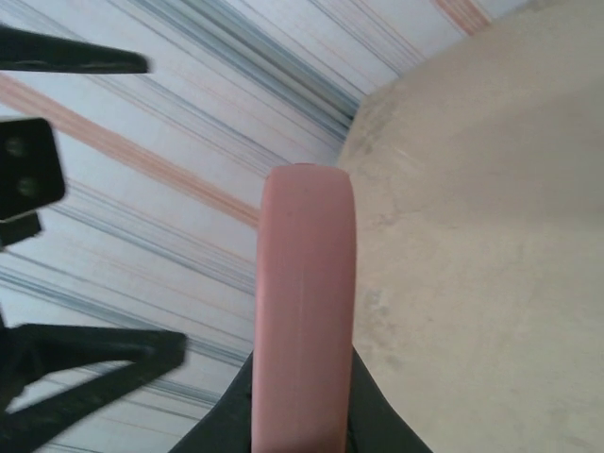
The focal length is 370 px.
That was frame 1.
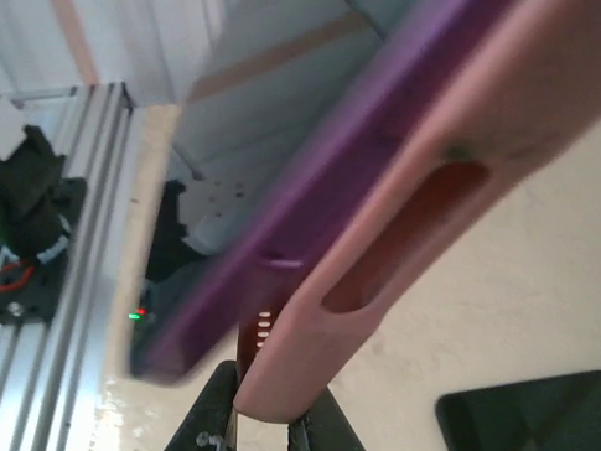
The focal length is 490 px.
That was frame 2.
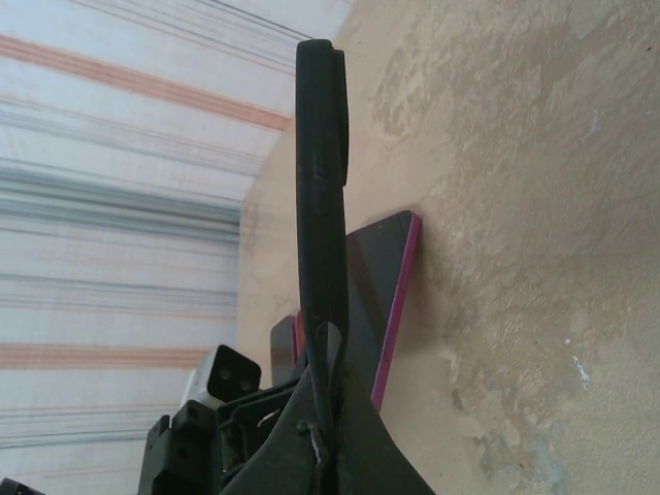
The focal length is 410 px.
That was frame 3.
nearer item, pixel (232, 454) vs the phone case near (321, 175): the phone case near (321, 175)
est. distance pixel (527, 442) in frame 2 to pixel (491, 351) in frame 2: 79 mm
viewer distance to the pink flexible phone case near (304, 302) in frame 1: 52 mm
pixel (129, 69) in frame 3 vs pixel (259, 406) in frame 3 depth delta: 242 mm
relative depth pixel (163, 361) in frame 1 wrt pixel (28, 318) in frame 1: -362 mm
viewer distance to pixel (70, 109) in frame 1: 522 mm
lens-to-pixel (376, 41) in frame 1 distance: 532 mm
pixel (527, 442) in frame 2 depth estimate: 381 mm
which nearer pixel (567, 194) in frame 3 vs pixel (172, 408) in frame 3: pixel (567, 194) in frame 3
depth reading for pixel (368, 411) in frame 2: 403 mm
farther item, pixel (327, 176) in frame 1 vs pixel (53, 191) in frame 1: pixel (53, 191) in frame 1
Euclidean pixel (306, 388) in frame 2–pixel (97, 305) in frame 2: 451 mm
